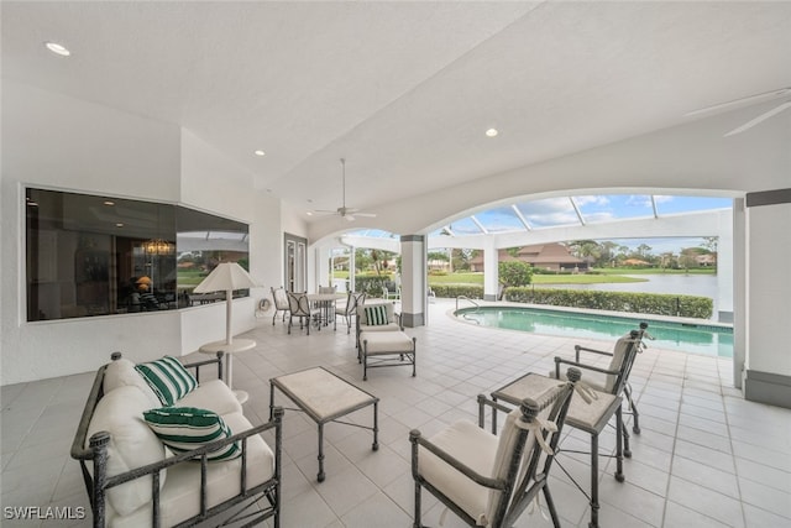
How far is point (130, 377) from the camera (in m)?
1.66
